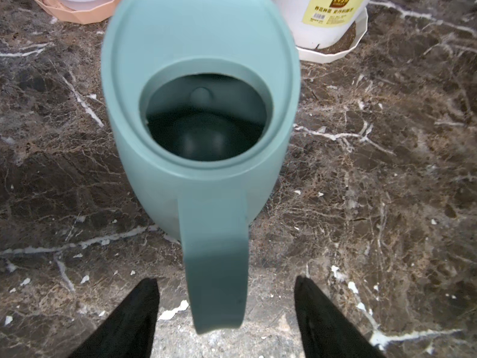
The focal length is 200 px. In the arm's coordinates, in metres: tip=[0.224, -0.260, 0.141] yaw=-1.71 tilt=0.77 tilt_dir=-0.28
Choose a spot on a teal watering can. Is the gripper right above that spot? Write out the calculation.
Teal watering can: at (199, 72)
Spot straight below the gripper: (225, 286)
Gap right in the picture: about -0.015 m
Gap up in the picture: about 0.083 m
Picture right, in the arm's axes = (cos(yaw), sin(yaw)) = (cos(-1.71), sin(-1.71)) = (-0.139, -0.990)
Picture up, in the arm's axes = (-sin(yaw), cos(yaw)) = (0.990, -0.139)
Move = gap right * picture right + gap up * picture up = -0.015 * (-0.139, -0.990) + 0.083 * (0.990, -0.139) = (0.084, 0.003) m
Goal = tip + move = (0.224, -0.260) + (0.084, 0.003) = (0.308, -0.257) m
Distance to move = sqrt(0.084^2 + 0.003^2) = 0.084 m
Lined up (within 0.02 m)? 0.084 >= 0.02, so no
